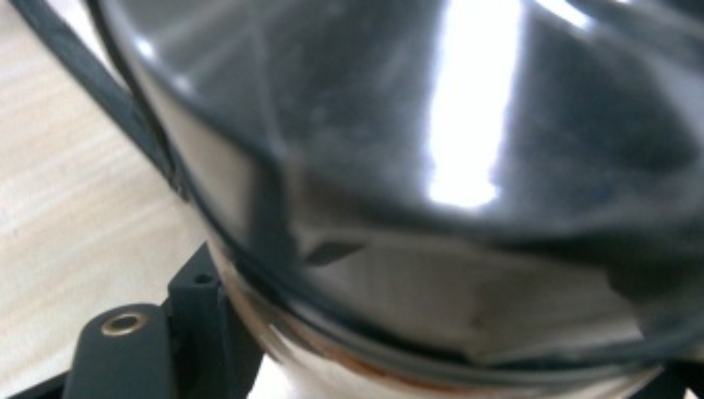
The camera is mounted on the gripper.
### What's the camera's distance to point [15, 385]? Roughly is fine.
16 cm.

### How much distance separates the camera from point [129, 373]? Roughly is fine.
6 cm.

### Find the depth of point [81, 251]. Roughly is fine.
19 cm.

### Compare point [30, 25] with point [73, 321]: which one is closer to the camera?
Point [73, 321].

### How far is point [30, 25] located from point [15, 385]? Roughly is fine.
19 cm.

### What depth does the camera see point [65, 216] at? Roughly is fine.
19 cm.

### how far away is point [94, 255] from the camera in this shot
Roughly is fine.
19 cm.

